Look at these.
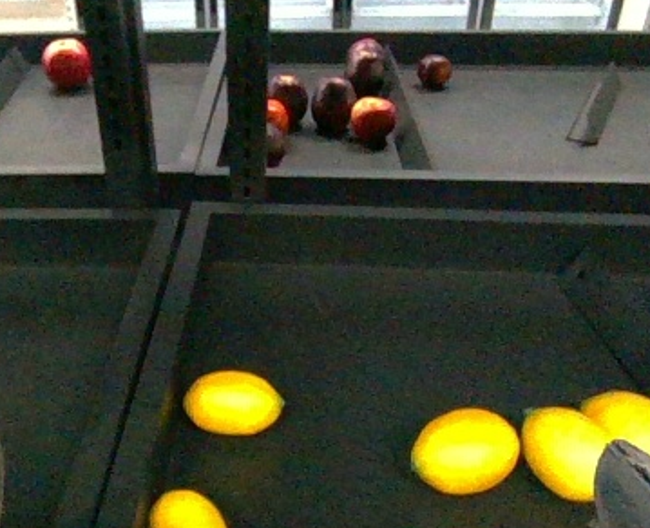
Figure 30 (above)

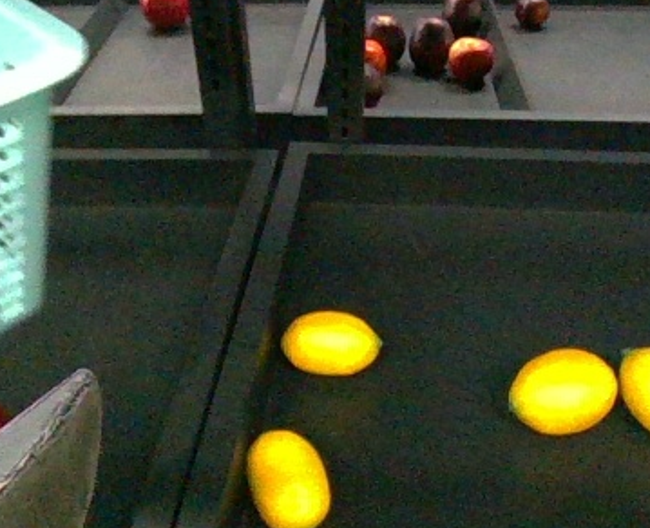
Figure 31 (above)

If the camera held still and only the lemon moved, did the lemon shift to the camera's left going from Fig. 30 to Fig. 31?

No

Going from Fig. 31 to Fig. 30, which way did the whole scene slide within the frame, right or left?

Left

